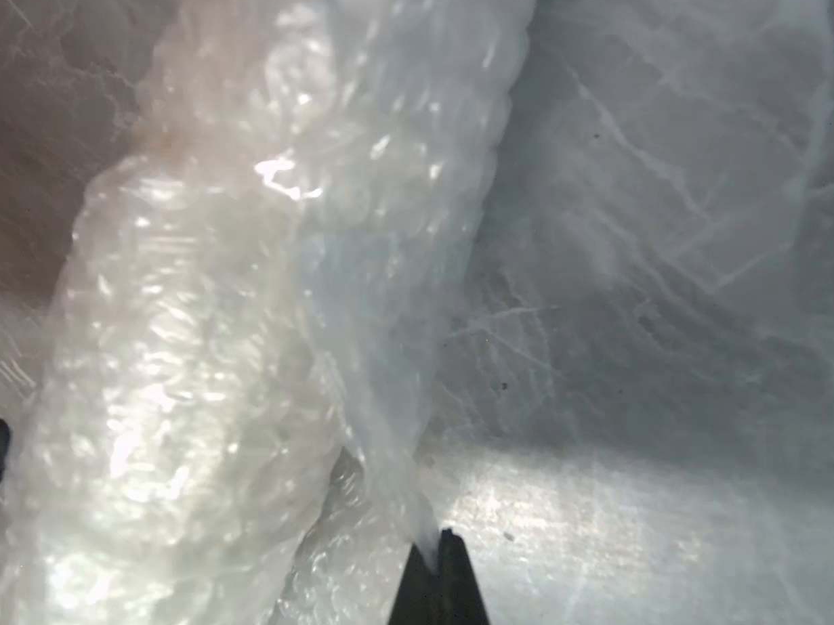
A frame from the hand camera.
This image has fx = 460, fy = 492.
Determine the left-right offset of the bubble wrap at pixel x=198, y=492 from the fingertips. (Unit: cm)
Left by 4.7 cm.

